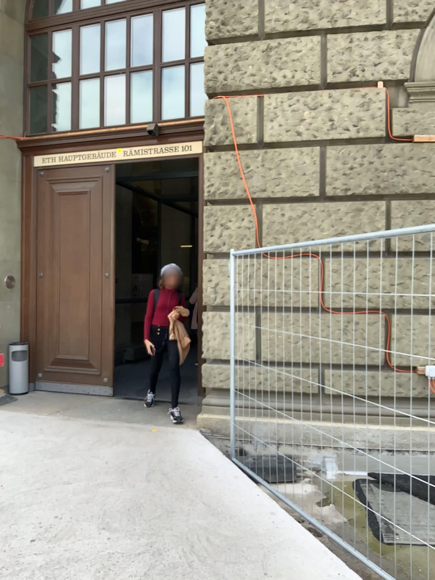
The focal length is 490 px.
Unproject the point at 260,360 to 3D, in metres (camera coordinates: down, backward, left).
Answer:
(0.67, -4.55, -0.39)

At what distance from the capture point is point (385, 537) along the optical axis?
3.22 meters

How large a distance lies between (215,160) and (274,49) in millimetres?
1143

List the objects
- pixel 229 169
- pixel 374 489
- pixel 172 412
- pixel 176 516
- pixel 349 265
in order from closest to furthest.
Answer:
1. pixel 176 516
2. pixel 374 489
3. pixel 349 265
4. pixel 229 169
5. pixel 172 412

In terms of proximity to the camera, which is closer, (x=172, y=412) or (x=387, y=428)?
(x=387, y=428)

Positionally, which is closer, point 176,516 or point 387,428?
point 176,516

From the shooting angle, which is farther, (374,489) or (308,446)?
(308,446)

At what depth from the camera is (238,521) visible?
2977mm

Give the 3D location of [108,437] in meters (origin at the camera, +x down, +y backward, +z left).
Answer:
(1.34, -4.36, 0.98)

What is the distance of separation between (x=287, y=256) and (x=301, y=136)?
1.11m

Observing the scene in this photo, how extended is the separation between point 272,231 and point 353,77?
158 centimetres

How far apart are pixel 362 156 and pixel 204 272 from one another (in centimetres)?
179

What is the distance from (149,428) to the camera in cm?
459

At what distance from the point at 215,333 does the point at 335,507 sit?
1.81 meters

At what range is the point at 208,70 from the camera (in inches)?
183

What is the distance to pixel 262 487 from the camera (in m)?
3.47

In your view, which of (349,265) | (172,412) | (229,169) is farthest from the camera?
(172,412)

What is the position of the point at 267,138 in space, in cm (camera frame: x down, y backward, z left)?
(-140, -452, -46)

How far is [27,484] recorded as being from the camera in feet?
11.2

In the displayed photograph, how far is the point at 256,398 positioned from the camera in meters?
4.54

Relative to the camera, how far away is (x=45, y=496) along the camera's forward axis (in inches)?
129

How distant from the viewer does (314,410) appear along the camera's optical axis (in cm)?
443

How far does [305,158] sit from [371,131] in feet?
2.04
